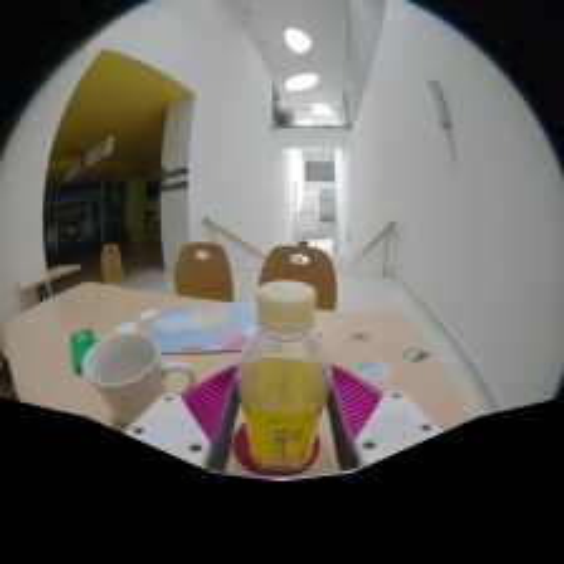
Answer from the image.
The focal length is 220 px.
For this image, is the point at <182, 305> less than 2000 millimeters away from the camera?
yes
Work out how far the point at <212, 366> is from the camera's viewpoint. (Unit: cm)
42.0 centimeters
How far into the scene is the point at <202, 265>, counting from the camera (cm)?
119.9 centimeters
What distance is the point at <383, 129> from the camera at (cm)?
313.2 centimeters
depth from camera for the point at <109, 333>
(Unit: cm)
47.8 centimeters
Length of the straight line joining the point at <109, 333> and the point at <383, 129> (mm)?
4743 millimeters
